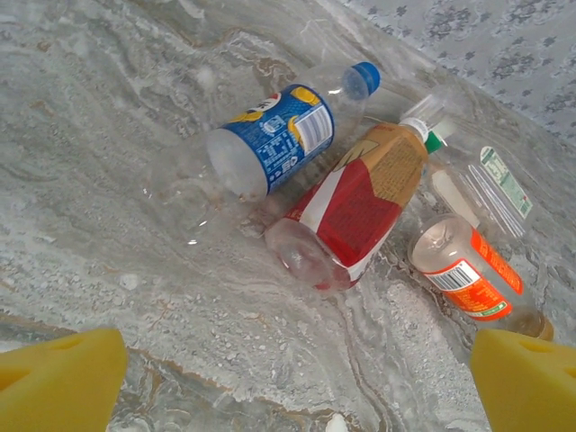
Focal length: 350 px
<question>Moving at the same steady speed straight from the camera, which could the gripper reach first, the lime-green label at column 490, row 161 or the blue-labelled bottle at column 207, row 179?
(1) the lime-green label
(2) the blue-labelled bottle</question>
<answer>(2) the blue-labelled bottle</answer>
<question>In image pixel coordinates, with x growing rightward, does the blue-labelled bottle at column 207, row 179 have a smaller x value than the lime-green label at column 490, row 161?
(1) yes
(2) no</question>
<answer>(1) yes</answer>
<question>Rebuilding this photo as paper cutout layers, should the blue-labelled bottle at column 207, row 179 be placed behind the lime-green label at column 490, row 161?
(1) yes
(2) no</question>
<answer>(2) no</answer>
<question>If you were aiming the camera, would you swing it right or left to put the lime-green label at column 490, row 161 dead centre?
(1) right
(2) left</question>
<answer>(1) right</answer>
